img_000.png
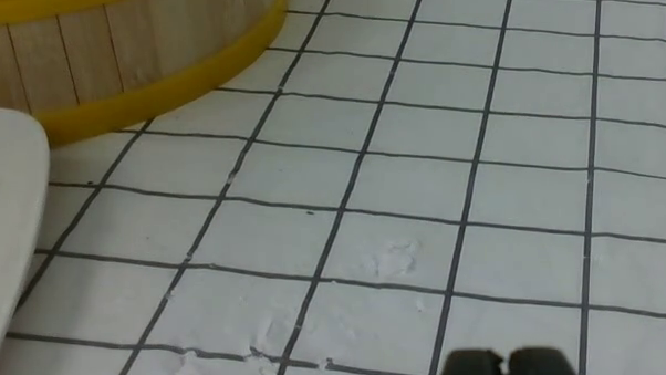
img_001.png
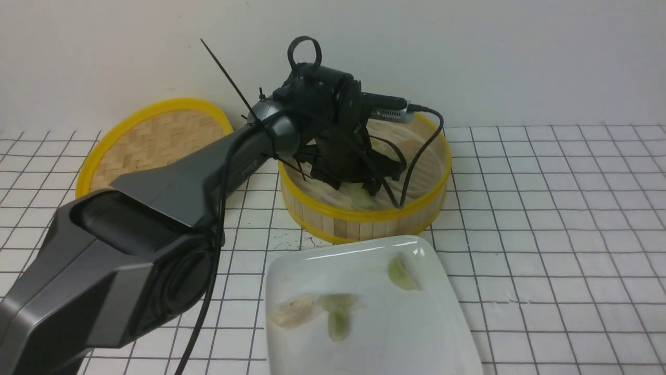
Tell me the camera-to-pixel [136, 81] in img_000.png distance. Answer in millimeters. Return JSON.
{"estimate_mm": 425}
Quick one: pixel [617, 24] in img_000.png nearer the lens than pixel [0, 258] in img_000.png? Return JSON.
{"estimate": false}
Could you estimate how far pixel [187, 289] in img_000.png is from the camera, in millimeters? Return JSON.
{"estimate_mm": 347}
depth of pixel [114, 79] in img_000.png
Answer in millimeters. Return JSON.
{"estimate_mm": 419}
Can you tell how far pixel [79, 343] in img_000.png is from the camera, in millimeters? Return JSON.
{"estimate_mm": 332}
